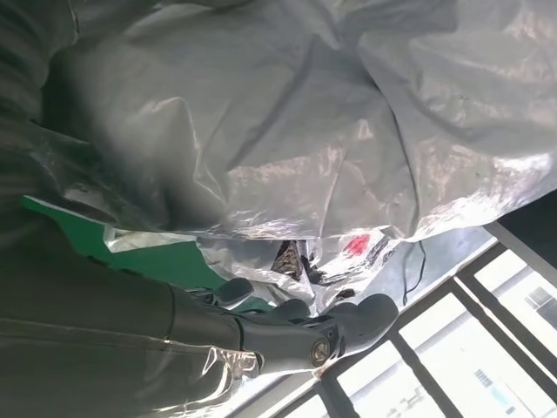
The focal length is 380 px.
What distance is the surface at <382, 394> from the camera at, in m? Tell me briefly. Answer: 2.87 m.
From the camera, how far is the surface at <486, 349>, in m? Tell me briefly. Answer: Approximately 2.82 m.
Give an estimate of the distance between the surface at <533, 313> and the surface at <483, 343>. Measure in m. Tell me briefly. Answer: Somewhere around 0.46 m.
